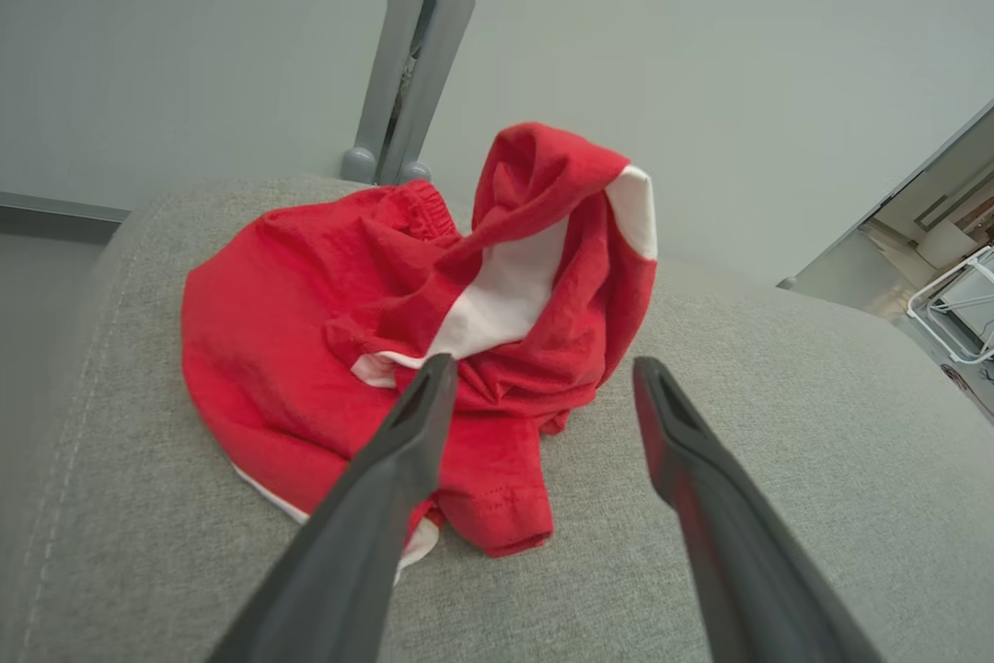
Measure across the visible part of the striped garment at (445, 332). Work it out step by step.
True span ~ 19.1 cm
Opposite edges: (231, 240), (594, 396)
Apparent span = sqrt((594 - 231)**2 + (396 - 240)**2) = 395 px
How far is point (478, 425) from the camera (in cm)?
18.7
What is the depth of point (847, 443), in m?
0.366
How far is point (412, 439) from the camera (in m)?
0.084
